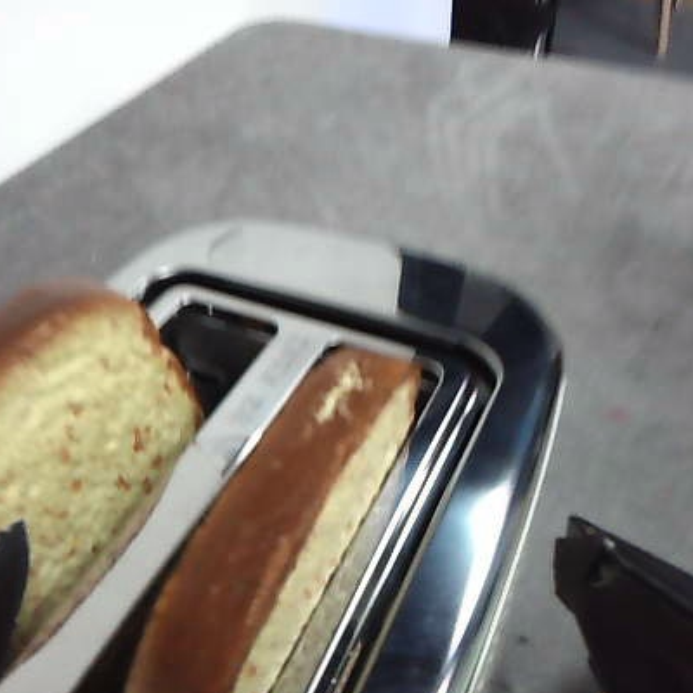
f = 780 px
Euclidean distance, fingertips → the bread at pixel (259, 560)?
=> 1 cm
